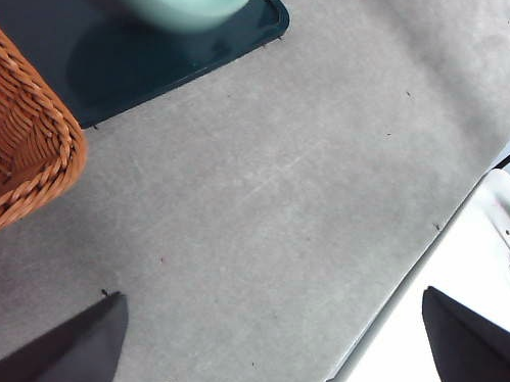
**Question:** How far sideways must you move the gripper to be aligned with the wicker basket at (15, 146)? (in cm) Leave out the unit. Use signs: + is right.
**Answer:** -16.2

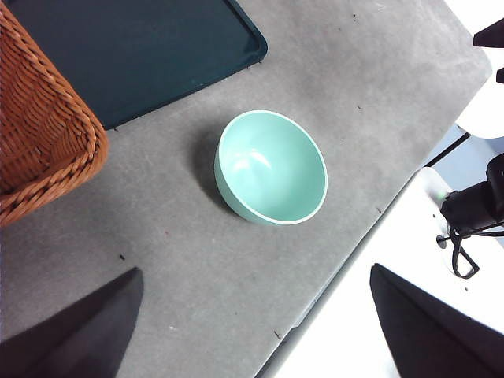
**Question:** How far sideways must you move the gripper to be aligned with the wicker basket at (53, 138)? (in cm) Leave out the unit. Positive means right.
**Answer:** -16.2

